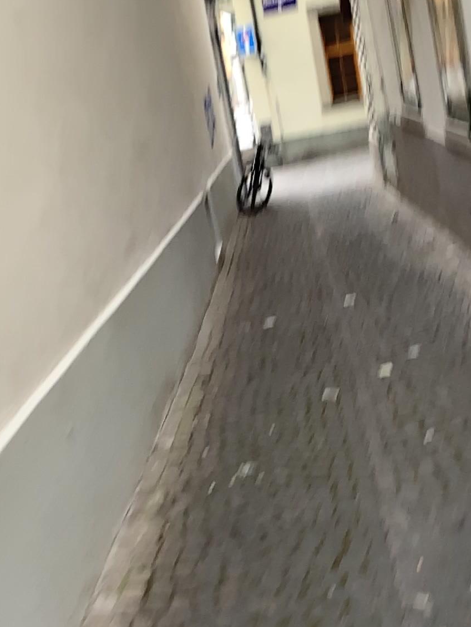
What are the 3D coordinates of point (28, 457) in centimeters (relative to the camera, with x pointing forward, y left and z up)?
(258, 60, -42)

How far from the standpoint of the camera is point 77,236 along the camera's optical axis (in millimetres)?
3613

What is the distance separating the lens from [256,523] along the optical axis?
324 cm

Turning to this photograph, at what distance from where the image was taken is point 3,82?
9.70 feet

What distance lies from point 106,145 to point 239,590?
240 centimetres

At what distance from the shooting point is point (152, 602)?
2.81 meters

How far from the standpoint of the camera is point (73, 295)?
3.42m

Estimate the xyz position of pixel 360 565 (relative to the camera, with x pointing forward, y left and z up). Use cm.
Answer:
(286, -40, -81)

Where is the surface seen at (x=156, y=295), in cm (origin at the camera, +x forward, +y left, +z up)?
(468, 41, 10)

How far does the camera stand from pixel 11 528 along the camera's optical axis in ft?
7.75

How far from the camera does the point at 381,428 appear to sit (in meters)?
3.94

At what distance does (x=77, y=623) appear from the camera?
2.72 metres

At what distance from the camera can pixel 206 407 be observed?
457 cm
